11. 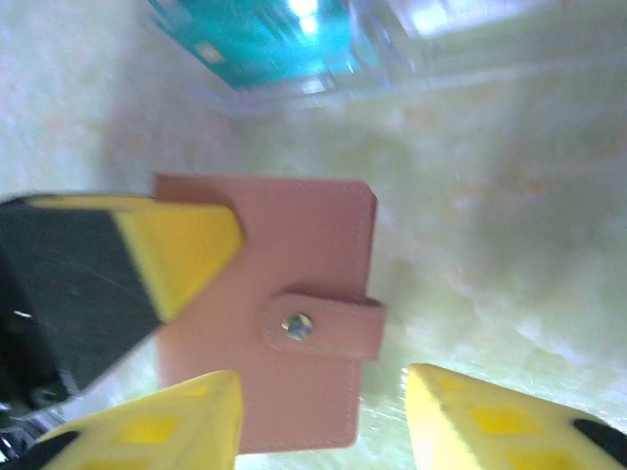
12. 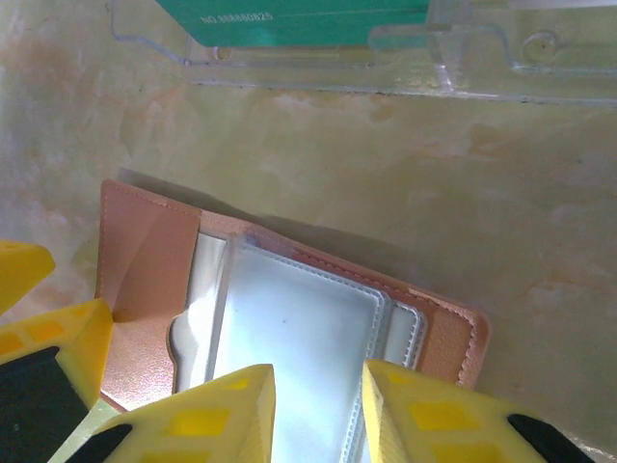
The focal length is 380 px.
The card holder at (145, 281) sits 97 mm from the gripper's fingertips.
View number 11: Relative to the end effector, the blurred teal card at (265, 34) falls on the left.
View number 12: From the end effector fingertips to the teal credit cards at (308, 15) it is 95 mm.
